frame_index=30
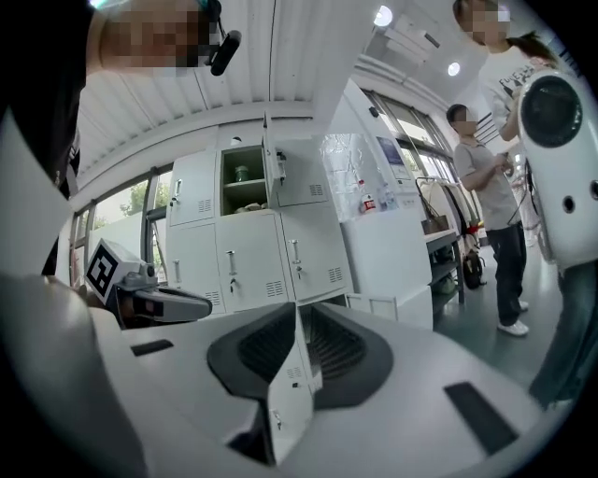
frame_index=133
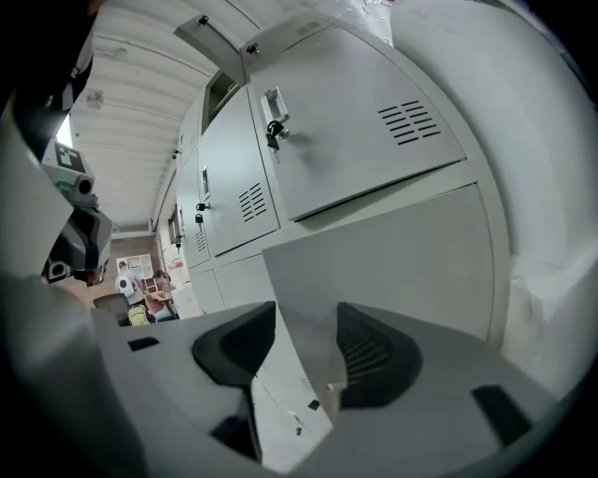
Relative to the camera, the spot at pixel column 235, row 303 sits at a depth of 0.34 metres.
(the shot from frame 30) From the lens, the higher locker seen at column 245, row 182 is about 0.73 metres away.
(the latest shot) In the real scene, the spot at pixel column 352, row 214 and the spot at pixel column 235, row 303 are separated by 0.36 metres, point to point.
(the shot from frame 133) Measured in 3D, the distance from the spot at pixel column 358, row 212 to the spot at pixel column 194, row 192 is 0.52 metres.
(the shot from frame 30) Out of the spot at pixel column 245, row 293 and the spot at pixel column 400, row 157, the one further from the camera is the spot at pixel column 400, row 157.
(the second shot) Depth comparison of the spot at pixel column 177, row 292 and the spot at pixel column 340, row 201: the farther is the spot at pixel column 177, row 292.
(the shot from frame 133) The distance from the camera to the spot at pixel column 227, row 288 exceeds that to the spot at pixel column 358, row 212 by 0.17 metres.
